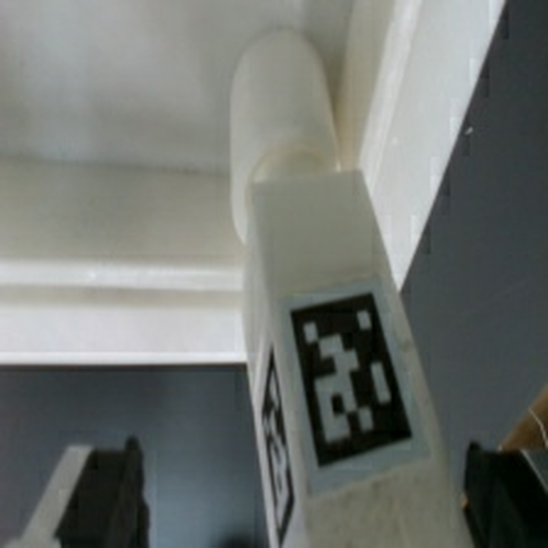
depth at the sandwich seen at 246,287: Sandwich not visible.
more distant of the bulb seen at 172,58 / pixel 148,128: No bulb in view.
